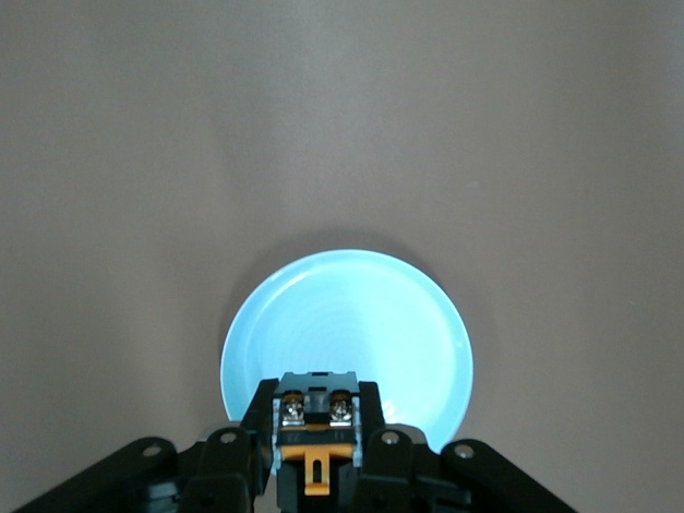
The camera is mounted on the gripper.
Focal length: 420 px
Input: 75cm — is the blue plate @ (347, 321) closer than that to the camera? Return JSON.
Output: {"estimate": true}
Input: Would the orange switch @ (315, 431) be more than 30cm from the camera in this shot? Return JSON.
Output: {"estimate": false}
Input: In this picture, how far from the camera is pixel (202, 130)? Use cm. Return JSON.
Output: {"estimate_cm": 30.6}
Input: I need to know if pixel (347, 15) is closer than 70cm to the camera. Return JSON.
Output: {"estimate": true}
